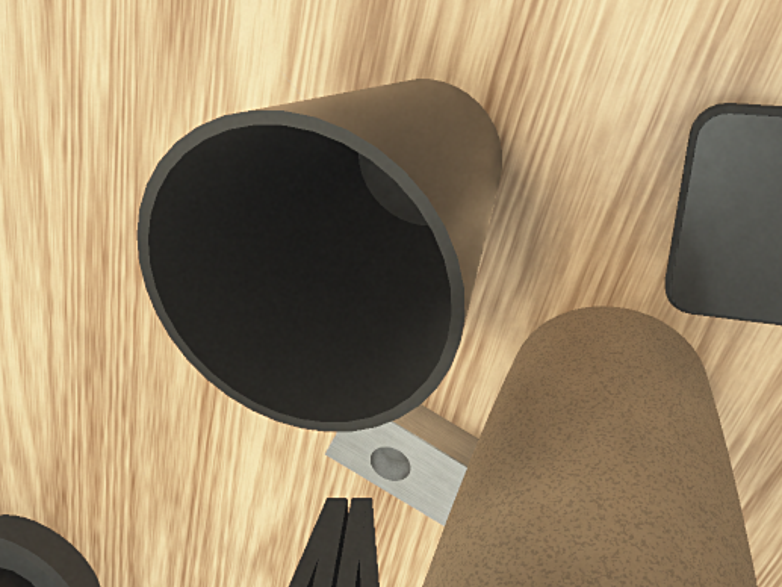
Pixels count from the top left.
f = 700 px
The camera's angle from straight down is 33°.
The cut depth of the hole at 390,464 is 0.5 inches.
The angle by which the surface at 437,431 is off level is 90°.
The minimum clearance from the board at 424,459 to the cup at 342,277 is 2.8 inches.
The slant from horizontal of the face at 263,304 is 84°.
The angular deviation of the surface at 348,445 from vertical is 90°.
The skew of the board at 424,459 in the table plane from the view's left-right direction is 26°.
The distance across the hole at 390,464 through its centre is 0.7 inches.
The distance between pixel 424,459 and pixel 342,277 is 4.1 inches.
